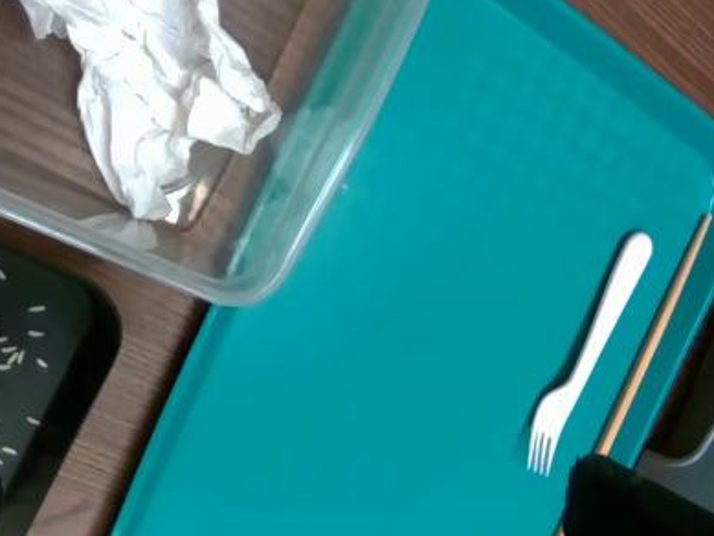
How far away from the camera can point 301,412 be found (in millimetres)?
317

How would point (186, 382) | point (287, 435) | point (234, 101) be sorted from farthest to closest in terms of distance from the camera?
point (287, 435) → point (186, 382) → point (234, 101)

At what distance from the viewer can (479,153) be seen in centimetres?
33.9

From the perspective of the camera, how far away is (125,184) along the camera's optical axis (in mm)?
247

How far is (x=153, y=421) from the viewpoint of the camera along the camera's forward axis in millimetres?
284

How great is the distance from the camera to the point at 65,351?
10.11 inches

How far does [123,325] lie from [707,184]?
0.377 meters

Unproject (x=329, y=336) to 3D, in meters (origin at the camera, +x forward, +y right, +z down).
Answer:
(0.317, -0.015, 0.036)

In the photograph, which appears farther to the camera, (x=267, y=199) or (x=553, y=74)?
(x=553, y=74)

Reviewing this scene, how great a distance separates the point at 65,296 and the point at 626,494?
0.238 meters

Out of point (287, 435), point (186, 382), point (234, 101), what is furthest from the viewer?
point (287, 435)

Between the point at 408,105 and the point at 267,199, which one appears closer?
the point at 267,199

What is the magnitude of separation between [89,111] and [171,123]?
0.114ft

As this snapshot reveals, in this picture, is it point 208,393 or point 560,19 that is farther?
point 560,19

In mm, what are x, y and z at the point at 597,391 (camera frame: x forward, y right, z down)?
(405, 154, 80)

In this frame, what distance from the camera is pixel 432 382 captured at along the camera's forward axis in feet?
1.148

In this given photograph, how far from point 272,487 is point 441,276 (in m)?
0.148

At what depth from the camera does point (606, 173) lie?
37.9 centimetres

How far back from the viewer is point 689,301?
41.5 cm

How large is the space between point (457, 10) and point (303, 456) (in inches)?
9.84

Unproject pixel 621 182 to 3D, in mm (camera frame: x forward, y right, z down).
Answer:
(386, 160, -52)

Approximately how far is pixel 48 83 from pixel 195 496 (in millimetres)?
210

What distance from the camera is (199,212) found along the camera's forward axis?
27.4 centimetres
